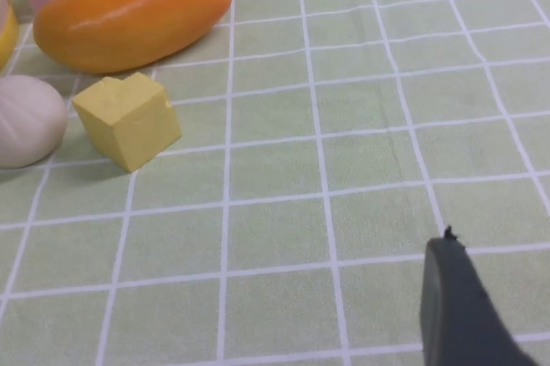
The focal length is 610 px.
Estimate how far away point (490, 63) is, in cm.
33.9
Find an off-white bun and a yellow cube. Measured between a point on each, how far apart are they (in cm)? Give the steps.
Off-white bun: pixel (15, 117), depth ≈ 30.3 cm
Yellow cube: pixel (125, 110), depth ≈ 29.3 cm
Gap in the image plane ≈ 5.7 cm
Depth gap = 30.3 - 29.3 = 1.0 cm
Total distance = sqrt(gap in the image plane^2 + depth gap^2) = sqrt(5.7^2 + 1.0^2) = 5.8 cm
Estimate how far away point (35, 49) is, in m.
0.406
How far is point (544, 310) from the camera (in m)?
0.232
